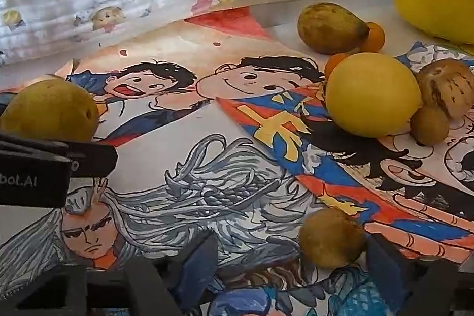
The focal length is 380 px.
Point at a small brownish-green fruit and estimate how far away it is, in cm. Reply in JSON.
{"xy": [331, 238], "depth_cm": 15.1}
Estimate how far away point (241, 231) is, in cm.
17.5
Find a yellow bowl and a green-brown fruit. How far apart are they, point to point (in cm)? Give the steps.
Yellow bowl: pixel (455, 3), depth: about 38.0 cm
Green-brown fruit: pixel (331, 27), depth: about 34.5 cm
Offset in the image plane: about 15.7 cm
Depth offset = 38.0 - 34.5 = 3.5 cm
Straight-line distance = sqrt(offset in the image plane^2 + depth offset^2) = sqrt(15.7^2 + 3.5^2) = 16.1 cm
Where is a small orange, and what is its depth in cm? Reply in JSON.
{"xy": [372, 37], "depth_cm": 36.2}
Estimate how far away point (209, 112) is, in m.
0.250
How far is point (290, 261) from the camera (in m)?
0.162
